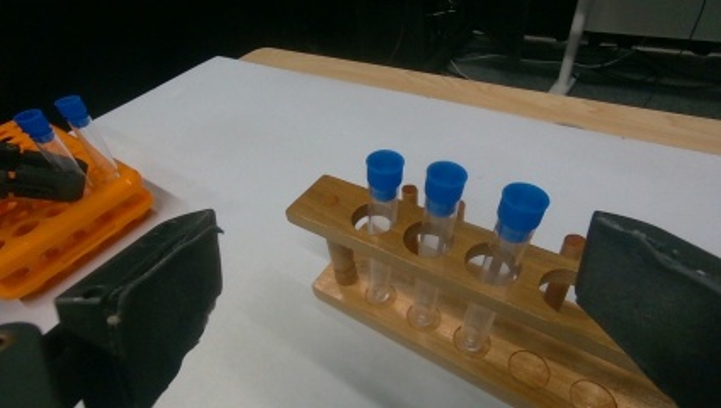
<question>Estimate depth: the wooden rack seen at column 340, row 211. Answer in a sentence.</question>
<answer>I'd say 190 millimetres.</answer>
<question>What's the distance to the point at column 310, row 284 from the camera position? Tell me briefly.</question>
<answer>Around 264 millimetres.</answer>
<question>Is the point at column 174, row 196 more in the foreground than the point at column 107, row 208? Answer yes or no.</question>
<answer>no</answer>
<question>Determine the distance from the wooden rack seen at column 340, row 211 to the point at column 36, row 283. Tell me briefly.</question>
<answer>Best guess: 252 millimetres.</answer>
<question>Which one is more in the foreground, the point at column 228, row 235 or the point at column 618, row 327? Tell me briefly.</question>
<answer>Going with the point at column 618, row 327.</answer>
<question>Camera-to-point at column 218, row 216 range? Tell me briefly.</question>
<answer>Roughly 330 millimetres.</answer>
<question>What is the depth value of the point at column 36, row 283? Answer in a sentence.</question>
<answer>It's 274 millimetres away.</answer>
